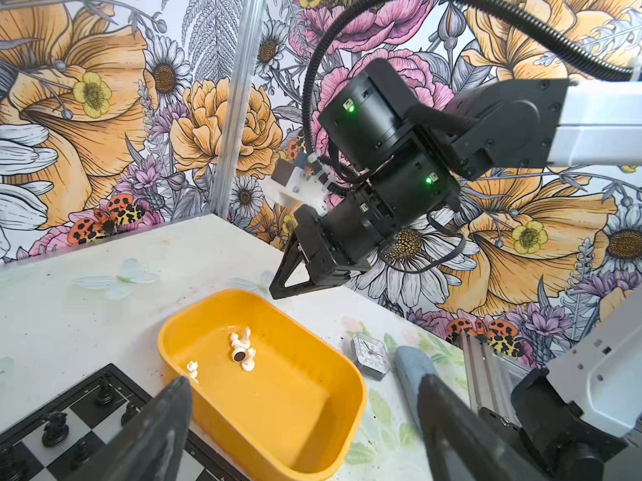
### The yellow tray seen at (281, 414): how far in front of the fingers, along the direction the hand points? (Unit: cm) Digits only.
15.6

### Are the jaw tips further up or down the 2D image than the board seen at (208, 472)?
up

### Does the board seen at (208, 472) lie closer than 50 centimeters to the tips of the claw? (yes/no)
yes

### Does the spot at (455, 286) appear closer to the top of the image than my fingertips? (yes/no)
yes

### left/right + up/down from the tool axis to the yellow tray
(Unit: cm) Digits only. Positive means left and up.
+2.8, -25.7

